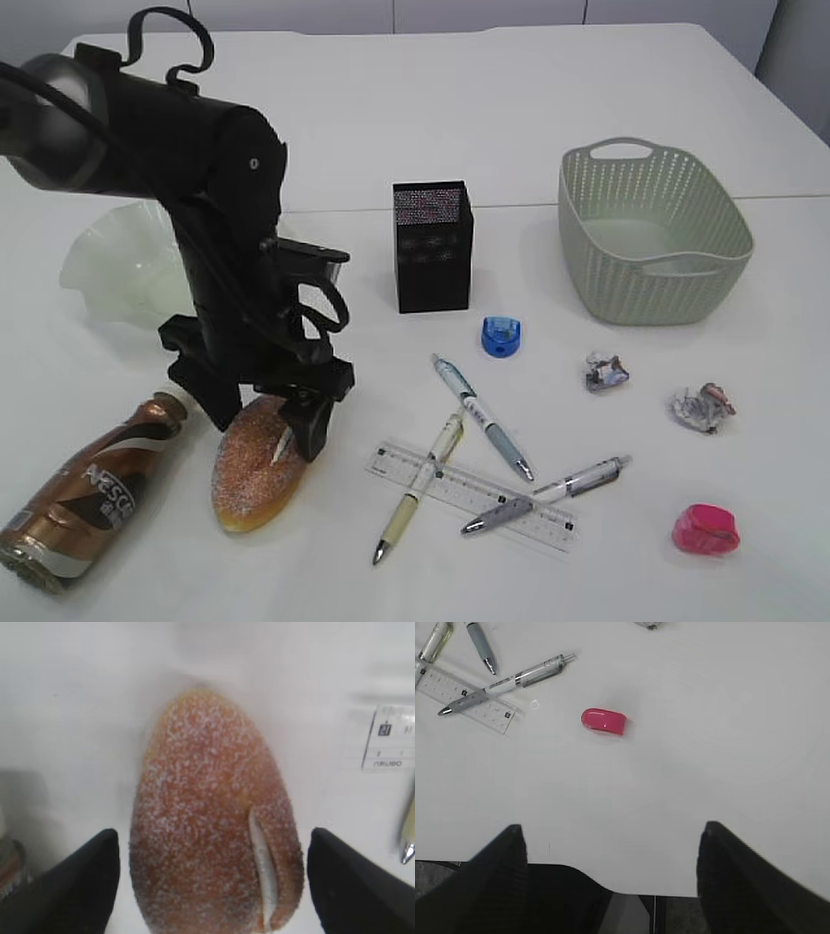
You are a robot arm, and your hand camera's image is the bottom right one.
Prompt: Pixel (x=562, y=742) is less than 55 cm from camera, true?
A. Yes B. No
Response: A.

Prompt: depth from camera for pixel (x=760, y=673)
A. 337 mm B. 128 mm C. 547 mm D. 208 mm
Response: A.

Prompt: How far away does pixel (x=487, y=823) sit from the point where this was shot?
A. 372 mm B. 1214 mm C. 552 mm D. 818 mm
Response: A.

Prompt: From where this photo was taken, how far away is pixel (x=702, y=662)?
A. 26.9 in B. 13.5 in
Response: B.

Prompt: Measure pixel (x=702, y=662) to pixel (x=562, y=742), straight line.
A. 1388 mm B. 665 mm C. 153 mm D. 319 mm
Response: C.

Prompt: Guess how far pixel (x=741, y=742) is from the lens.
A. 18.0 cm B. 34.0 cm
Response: B.

